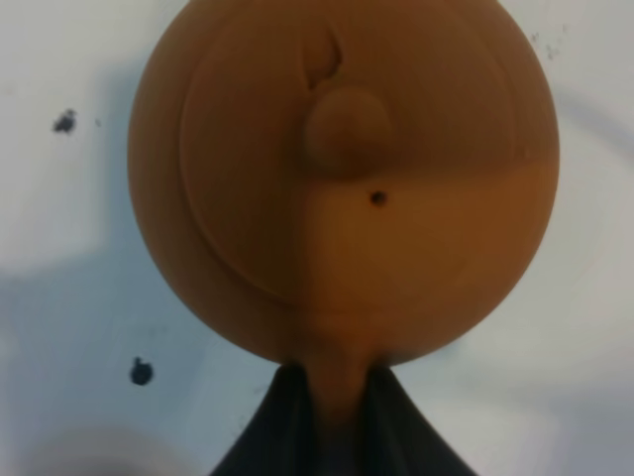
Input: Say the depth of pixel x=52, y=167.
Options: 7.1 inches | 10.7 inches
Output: 10.7 inches
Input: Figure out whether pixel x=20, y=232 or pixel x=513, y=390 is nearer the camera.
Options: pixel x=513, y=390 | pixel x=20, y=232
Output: pixel x=513, y=390
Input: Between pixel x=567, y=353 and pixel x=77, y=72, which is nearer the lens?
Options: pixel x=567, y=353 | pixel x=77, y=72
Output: pixel x=567, y=353
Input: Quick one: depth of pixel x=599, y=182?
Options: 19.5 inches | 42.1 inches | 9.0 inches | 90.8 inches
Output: 9.0 inches
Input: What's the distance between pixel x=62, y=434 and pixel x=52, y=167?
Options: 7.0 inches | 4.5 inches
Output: 4.5 inches
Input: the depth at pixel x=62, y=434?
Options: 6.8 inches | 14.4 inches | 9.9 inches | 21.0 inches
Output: 9.9 inches
